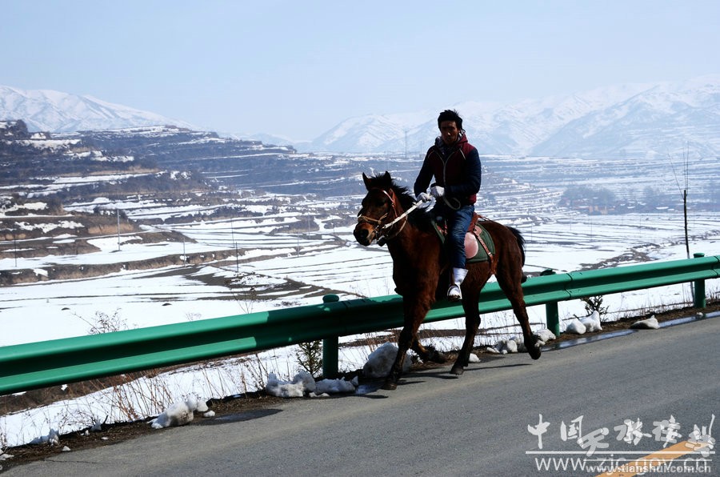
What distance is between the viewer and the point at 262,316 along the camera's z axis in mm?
7332

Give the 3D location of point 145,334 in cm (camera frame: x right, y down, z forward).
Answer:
(-174, 78, 645)

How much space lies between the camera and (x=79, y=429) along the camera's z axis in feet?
21.7

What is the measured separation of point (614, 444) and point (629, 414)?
0.78 metres

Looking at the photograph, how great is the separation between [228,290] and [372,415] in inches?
2789

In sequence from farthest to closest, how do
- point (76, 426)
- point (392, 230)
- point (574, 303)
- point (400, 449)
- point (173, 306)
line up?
point (173, 306) > point (574, 303) > point (76, 426) > point (392, 230) > point (400, 449)

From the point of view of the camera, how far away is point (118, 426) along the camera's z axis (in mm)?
6645

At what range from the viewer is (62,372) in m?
6.00

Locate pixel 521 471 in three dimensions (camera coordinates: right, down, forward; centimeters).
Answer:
(96, 138, 471)

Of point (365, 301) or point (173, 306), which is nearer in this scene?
point (365, 301)

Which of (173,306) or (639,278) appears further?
(173,306)

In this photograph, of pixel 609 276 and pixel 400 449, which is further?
pixel 609 276

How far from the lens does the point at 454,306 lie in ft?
29.9

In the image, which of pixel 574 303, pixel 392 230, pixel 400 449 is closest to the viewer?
pixel 400 449

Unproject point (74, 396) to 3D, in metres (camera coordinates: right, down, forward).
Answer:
(-6.58, 3.65, 18.34)

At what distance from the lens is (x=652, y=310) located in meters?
12.8

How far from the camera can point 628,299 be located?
105ft

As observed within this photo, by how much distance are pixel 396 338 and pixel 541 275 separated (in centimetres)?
215

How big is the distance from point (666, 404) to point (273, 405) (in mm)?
3290

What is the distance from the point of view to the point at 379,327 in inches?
330

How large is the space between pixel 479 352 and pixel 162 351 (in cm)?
421

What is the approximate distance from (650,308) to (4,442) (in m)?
10.2

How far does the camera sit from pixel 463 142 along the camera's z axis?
7.92 meters
